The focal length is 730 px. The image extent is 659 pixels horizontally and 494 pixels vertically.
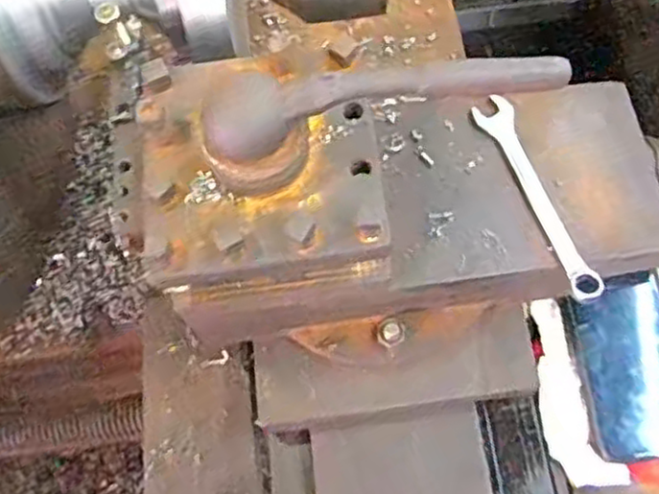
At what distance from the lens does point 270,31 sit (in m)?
0.66

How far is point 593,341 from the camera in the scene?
0.59 metres

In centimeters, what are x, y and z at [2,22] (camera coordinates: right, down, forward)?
(-21.1, -14.6, 46.3)

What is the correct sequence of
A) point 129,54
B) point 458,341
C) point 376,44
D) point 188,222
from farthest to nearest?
1. point 376,44
2. point 458,341
3. point 129,54
4. point 188,222

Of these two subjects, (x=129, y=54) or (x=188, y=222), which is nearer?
(x=188, y=222)

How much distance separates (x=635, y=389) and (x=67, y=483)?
0.78m

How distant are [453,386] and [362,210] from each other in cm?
19.4

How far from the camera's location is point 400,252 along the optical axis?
48.2 cm

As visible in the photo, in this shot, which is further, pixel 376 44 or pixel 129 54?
pixel 376 44

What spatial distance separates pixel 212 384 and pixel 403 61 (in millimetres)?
322

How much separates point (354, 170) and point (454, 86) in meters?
0.08

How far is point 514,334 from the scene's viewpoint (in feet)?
1.78

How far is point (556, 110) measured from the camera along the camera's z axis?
49.7 centimetres

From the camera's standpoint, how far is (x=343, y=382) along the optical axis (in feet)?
1.79

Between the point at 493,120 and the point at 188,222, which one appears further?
the point at 493,120

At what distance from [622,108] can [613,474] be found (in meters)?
0.28

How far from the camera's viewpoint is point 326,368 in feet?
1.80

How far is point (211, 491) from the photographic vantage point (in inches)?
23.31

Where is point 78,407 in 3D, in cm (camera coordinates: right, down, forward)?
(-29.6, 18.5, 89.9)

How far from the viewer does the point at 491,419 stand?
1.880 feet

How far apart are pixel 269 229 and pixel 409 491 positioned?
0.25m

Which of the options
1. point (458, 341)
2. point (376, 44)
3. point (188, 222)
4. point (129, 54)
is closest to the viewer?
point (188, 222)

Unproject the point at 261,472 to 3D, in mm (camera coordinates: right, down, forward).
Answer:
(-52, 174, 596)
